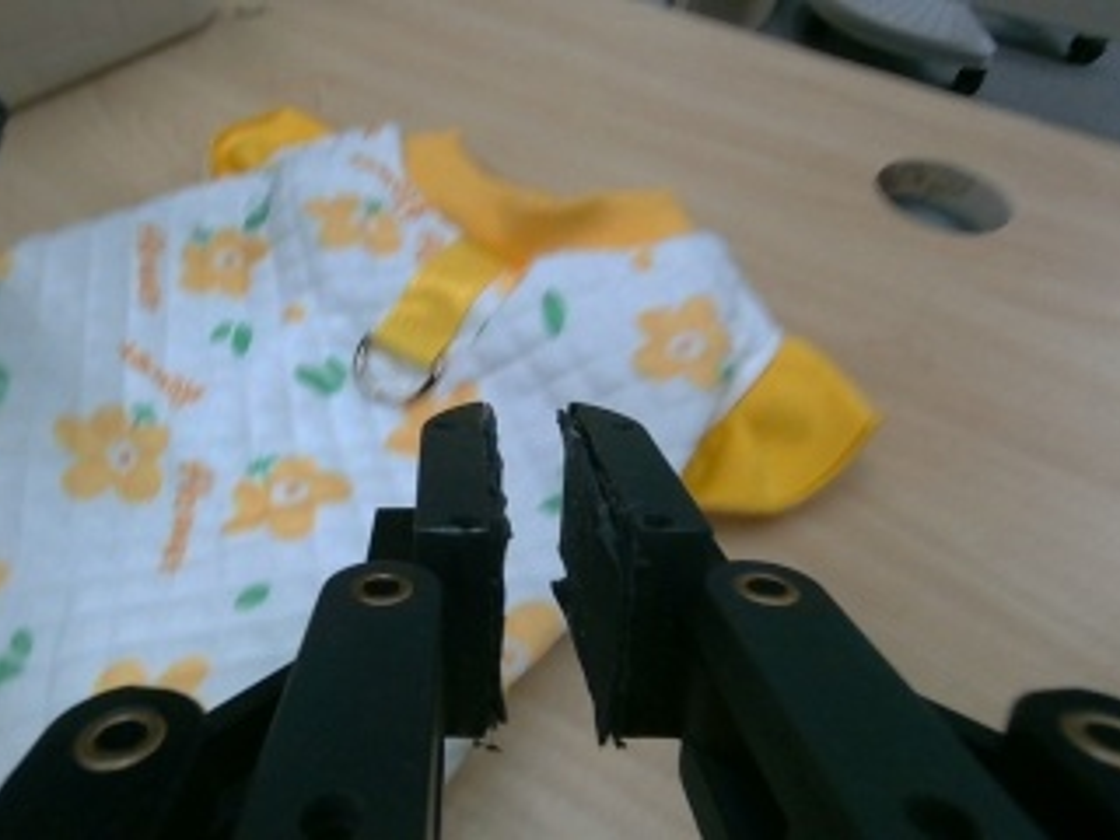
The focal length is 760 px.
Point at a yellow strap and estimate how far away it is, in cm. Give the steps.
Pixel: (460, 271)
Edge pixels: (411, 284), (463, 320)
Size in the image = √((463 - 411)² + (320 - 284)²) = 63 px
Physical size ≈ 1.9 cm
Distance from the camera = focal length × physical size / size in the image = 760 × 1.9 / 63 = 22.9 cm
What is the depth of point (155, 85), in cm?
33.0
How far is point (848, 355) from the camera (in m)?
0.235
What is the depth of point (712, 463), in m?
0.195
